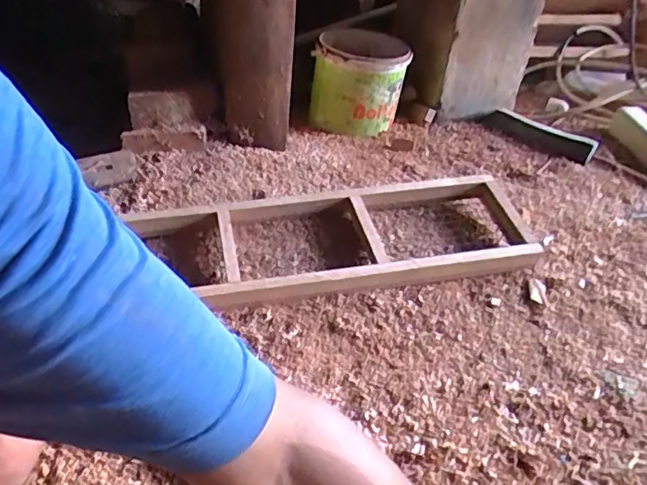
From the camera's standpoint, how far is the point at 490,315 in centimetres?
70.5

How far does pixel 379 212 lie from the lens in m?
0.811

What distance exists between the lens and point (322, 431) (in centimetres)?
27.1

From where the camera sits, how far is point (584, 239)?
85.1cm

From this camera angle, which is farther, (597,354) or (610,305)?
(610,305)

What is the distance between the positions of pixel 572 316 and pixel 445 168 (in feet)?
1.142

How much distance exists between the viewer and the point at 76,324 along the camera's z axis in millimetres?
207

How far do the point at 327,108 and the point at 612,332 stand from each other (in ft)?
1.973

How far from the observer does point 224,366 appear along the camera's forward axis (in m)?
0.244

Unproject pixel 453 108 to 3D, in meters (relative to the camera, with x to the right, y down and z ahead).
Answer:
(0.254, -0.264, 1.078)

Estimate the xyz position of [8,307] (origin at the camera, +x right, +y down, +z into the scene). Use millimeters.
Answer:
(-120, 25, 196)

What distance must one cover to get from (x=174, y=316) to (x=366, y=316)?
1.497 ft

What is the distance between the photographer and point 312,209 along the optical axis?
777 millimetres

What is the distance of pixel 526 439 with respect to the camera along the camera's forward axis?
568mm

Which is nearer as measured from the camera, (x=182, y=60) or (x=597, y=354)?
(x=597, y=354)

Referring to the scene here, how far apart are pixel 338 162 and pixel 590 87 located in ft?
2.515

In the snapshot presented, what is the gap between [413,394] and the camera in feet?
1.966

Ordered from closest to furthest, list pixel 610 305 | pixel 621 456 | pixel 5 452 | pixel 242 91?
pixel 5 452, pixel 621 456, pixel 610 305, pixel 242 91

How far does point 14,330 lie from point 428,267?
1.866ft

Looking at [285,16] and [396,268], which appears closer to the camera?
[396,268]

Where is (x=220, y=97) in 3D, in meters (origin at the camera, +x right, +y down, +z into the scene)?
(-0.176, -0.246, 0.894)

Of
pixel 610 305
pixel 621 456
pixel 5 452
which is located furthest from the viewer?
pixel 610 305

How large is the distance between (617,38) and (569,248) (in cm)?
93.0
